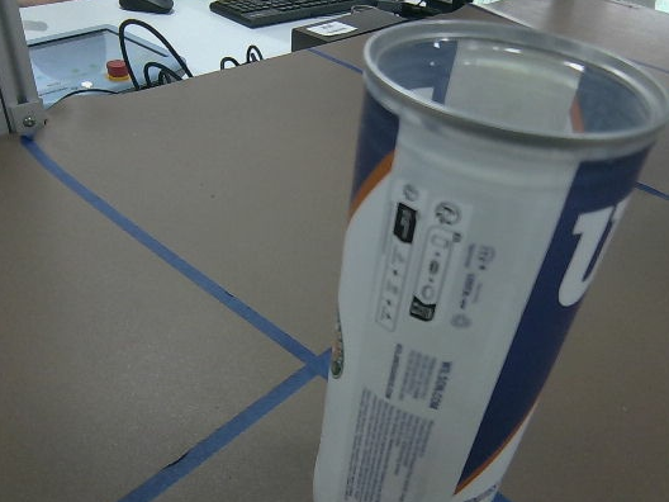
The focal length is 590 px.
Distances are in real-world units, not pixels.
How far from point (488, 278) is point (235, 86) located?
57.2 centimetres

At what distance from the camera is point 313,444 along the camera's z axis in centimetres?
30.1

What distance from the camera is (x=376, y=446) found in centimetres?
19.7

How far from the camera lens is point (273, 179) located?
512mm

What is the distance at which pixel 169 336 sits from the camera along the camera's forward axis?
1.159ft

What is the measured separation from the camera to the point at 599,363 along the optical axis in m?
0.368

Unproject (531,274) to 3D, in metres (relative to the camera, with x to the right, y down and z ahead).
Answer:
(0.049, 0.006, 0.145)

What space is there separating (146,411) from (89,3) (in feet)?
3.783

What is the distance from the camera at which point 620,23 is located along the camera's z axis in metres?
1.056

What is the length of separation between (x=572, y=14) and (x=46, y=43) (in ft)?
2.925

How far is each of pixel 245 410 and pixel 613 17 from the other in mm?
1091

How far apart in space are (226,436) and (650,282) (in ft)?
1.101

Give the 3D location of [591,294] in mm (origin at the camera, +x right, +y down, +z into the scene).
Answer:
(186, 32, 423)

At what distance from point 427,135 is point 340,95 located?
0.563 meters

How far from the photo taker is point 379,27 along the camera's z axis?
1022 millimetres

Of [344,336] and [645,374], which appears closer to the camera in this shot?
[344,336]

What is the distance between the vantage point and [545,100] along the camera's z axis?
0.565ft

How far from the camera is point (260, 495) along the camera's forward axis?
27.6cm

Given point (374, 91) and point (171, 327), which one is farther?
point (171, 327)

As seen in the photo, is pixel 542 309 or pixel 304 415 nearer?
pixel 542 309

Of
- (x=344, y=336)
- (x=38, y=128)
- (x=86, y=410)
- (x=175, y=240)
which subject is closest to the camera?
(x=344, y=336)

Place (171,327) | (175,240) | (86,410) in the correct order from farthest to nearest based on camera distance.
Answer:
(175,240), (171,327), (86,410)

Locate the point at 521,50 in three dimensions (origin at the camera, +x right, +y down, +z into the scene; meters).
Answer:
(0.054, -0.058, 0.172)
